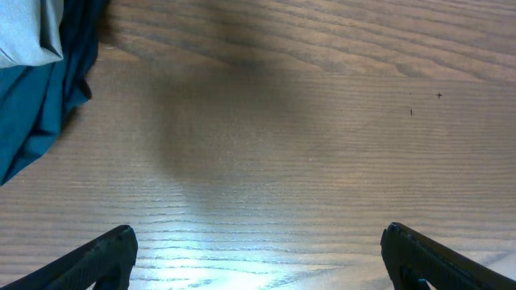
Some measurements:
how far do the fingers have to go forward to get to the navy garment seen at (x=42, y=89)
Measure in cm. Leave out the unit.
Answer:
10
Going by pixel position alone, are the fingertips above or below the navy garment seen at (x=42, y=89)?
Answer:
Below.
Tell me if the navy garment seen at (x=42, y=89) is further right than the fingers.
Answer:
No.
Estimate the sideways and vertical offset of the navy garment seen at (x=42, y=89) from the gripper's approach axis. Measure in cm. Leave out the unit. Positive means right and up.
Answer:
(-14, 3)
